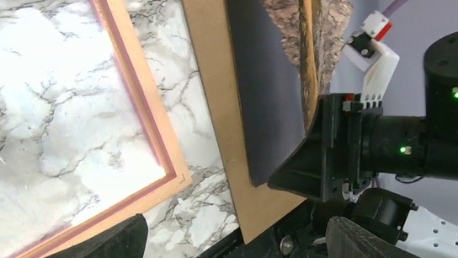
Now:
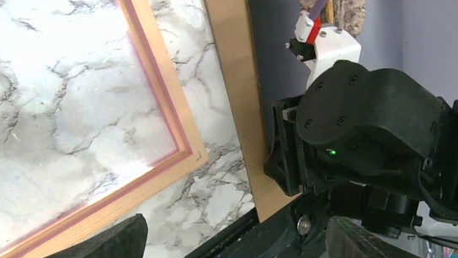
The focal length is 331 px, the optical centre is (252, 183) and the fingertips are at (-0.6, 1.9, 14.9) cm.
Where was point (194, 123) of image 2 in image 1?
[179, 146]
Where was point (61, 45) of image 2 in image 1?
[50, 72]
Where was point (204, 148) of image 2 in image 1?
[188, 171]
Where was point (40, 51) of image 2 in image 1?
[30, 79]
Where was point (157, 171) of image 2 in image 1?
[142, 193]
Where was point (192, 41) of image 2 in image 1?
[177, 69]
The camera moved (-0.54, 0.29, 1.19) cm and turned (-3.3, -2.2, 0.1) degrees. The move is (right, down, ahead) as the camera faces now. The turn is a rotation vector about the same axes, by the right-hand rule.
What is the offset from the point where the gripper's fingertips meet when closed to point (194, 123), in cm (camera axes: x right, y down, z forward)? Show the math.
Match in image 1: (179, 146)
Lens distortion: small
Corrected for the turn = (179, 146) rotated by (3.3, 2.2, -0.1) degrees = (192, 127)
Disparity in y = 127 − 123 = 4 px, too small to triangulate
Estimated depth ≈ 32.3 cm
Right of the camera = (x − centre x) × depth / focal length = (194 − 252) × 32.3 / 331 = -5.7 cm
Down from the camera = (y − centre y) × depth / focal length = (123 − 183) × 32.3 / 331 = -5.9 cm
Offset = (right, down, depth) − fingertips = (-5.7, -5.9, 32.3) − (-0.6, 1.9, 14.9) = (-5.1, -7.8, 17.4) cm
Between the fingers? no
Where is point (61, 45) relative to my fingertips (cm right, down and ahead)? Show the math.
Match in image 1: (50, 72)
Lens distortion: small
Corrected for the turn = (50, 72) rotated by (3.3, 2.2, -0.1) degrees = (63, 53)
Disparity in y = 53 − 45 = 8 px, too small to triangulate
Estimated depth ≈ 25.4 cm
Right of the camera ≈ -14.9 cm
Down from the camera ≈ -10.8 cm
Offset = (right, down, depth) − fingertips = (-14.9, -10.8, 25.4) − (-0.6, 1.9, 14.9) = (-14.3, -12.7, 10.5) cm
Between the fingers? no
